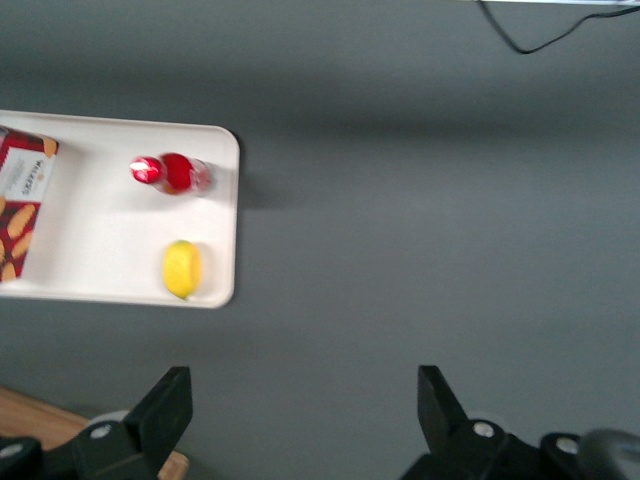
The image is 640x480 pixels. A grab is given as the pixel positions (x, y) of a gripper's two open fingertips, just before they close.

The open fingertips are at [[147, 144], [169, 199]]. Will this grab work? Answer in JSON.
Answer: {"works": true}

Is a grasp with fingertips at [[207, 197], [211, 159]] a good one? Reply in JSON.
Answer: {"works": false, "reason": "misses"}

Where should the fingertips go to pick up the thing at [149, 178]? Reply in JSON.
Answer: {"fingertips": [[159, 141], [171, 199]]}

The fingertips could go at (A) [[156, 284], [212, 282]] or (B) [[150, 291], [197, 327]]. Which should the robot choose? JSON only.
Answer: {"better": "A", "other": "misses"}

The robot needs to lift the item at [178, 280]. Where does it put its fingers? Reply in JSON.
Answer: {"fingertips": [[156, 256], [213, 267]]}

